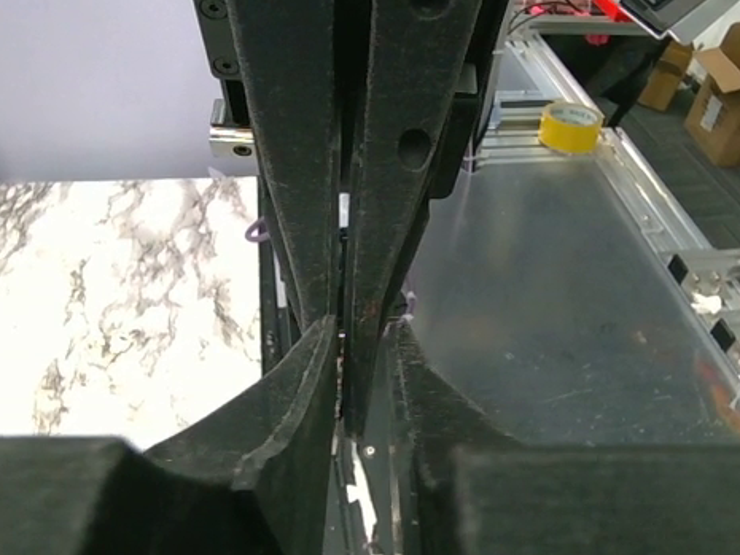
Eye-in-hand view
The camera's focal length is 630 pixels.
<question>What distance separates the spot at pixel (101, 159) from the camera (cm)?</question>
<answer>87.2 cm</answer>
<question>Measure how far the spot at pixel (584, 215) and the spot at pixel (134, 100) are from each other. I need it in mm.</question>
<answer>634 mm</answer>
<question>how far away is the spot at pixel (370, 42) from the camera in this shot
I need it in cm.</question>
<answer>12.7 cm</answer>
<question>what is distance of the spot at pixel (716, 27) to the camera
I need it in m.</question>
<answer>2.603 m</answer>
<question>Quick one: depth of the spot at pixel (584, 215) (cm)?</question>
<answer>87.6 cm</answer>
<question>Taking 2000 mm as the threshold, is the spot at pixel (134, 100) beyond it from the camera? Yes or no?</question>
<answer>No</answer>
